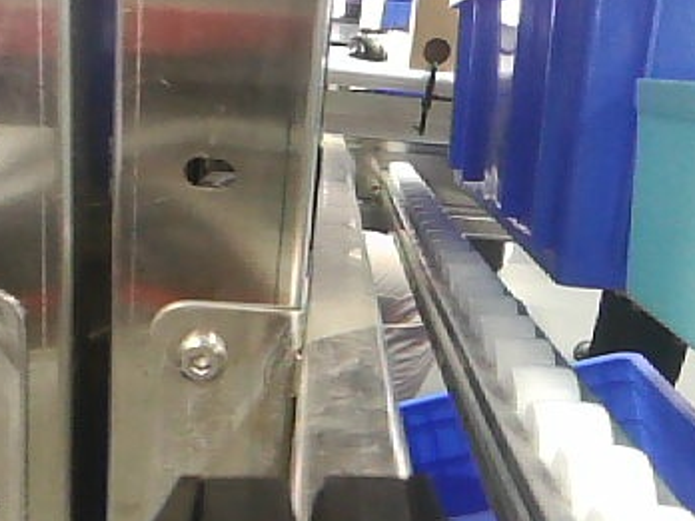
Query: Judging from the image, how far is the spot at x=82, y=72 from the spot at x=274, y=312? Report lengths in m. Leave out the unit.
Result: 0.081
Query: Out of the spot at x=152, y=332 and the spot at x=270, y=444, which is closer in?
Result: spot at x=152, y=332
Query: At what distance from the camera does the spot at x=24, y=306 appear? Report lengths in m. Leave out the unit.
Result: 0.229
